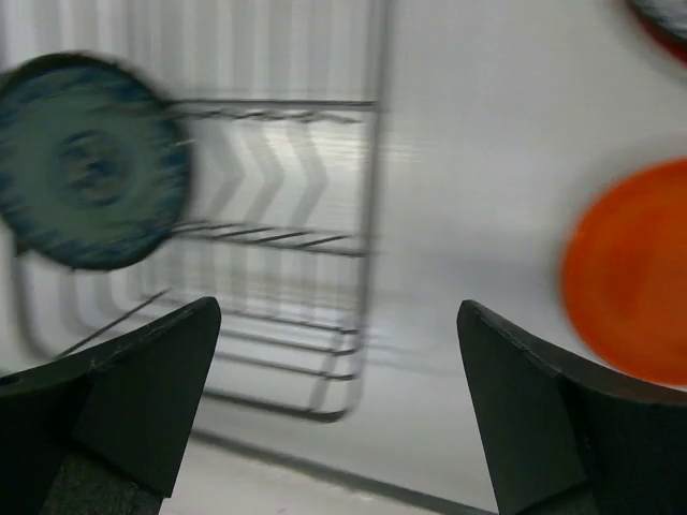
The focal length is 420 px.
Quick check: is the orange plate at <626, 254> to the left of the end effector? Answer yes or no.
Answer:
No.
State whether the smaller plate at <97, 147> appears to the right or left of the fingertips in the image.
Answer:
Left.
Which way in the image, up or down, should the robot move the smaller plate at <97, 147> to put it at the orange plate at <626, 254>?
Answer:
Down.
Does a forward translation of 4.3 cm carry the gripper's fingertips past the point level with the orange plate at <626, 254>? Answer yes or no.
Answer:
No.
